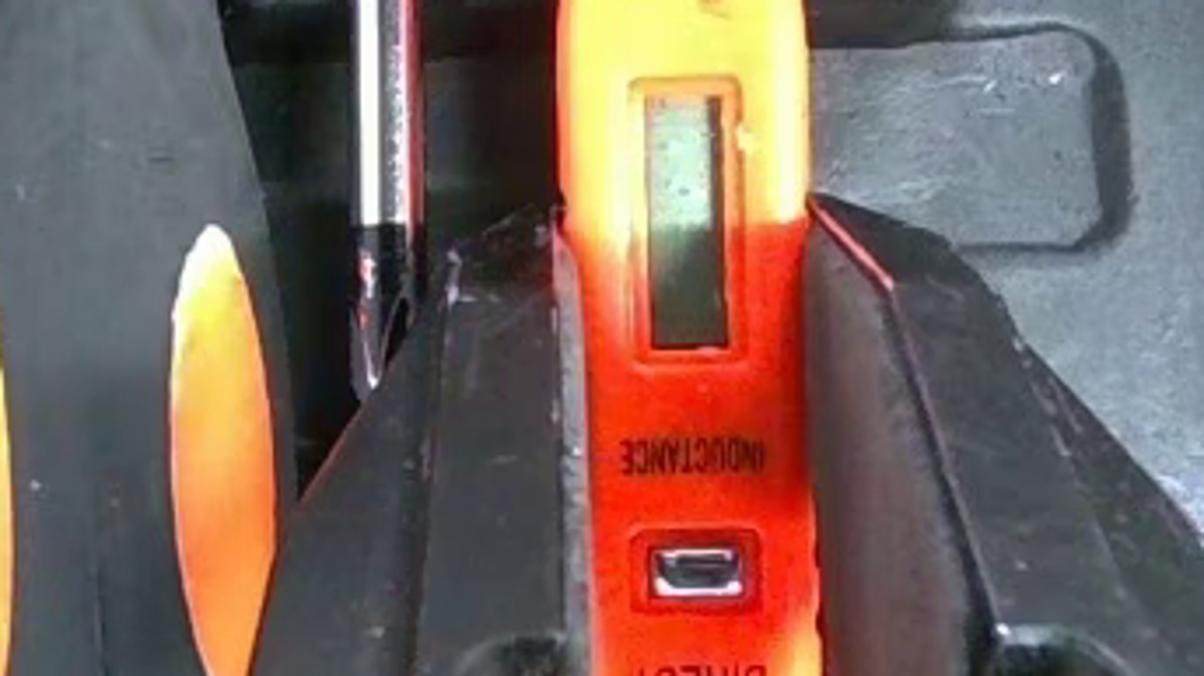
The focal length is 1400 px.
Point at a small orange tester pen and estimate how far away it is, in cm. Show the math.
Pixel: (684, 61)
Edges: (562, 125), (807, 115)
Size in pixels = √((807 − 562)² + (125 − 115)²) = 245 px
True size ≈ 1.6 cm
Depth = focal length × true size ÷ size in pixels = 1400 × 1.6 ÷ 245 = 9.1 cm
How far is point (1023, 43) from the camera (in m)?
0.12
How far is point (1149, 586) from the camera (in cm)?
6.2
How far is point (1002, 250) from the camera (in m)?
0.11
